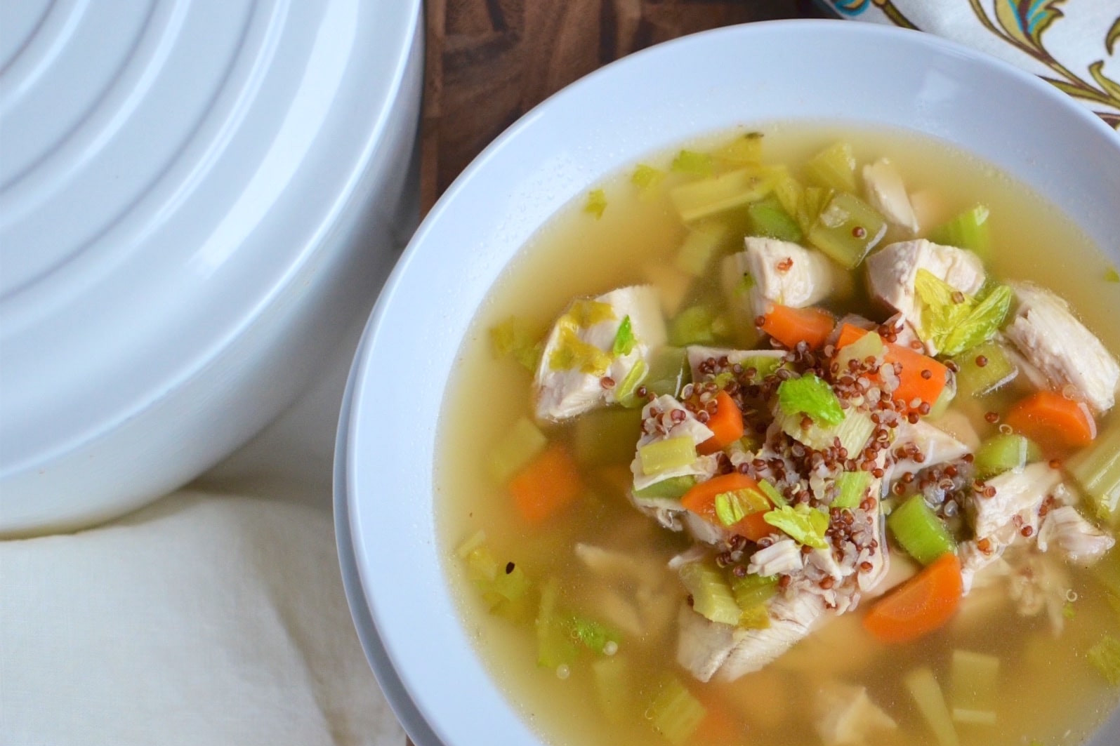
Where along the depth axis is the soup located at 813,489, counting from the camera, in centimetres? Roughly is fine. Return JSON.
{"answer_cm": 29}

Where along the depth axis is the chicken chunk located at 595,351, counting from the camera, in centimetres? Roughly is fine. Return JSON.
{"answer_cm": 31}

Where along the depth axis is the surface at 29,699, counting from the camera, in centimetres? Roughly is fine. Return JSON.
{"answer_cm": 30}

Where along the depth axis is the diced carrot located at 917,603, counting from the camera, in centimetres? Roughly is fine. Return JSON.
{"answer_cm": 31}

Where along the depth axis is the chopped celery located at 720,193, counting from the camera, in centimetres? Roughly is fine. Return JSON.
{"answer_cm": 33}

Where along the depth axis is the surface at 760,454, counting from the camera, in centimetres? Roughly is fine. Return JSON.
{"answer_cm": 30}

